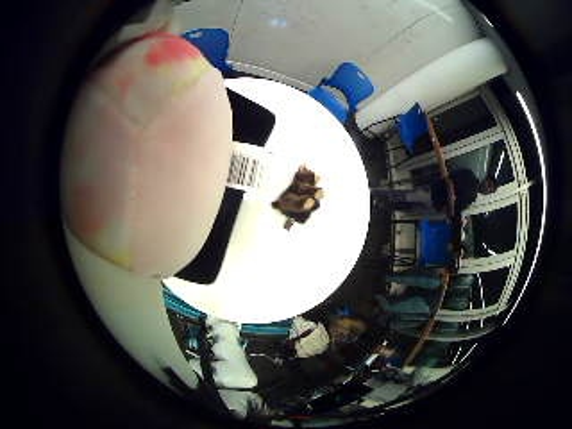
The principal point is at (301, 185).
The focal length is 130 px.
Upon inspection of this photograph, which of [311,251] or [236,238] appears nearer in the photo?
[236,238]

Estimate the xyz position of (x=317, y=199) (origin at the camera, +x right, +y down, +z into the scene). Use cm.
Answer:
(4.4, 5.0, 40.6)

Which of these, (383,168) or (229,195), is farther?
(383,168)

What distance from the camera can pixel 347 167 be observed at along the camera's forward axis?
0.68 meters

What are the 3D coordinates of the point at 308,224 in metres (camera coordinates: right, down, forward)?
(0.021, 0.161, 0.510)

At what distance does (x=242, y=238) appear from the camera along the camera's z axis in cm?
39.2

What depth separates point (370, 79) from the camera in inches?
55.77

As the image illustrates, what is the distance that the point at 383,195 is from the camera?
1.57m

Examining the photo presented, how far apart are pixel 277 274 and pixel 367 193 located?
1.987ft

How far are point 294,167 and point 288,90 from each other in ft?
1.38

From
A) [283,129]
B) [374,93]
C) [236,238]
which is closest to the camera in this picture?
[236,238]

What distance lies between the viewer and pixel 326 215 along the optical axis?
1.821 ft

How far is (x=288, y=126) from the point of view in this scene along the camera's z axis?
0.56 m

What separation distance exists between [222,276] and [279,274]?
19.8 centimetres

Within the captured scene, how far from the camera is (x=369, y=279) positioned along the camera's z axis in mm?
1569

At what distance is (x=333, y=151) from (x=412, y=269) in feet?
5.01

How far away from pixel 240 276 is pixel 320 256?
31.7 cm

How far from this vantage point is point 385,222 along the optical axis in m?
1.99

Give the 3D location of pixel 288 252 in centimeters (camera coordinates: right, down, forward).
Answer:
(-5.3, 25.5, 45.1)

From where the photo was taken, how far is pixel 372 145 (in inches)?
89.19

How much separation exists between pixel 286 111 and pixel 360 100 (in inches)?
40.83

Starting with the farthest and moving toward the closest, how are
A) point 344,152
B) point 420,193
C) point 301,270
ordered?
point 420,193 > point 344,152 > point 301,270

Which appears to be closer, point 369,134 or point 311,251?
point 311,251
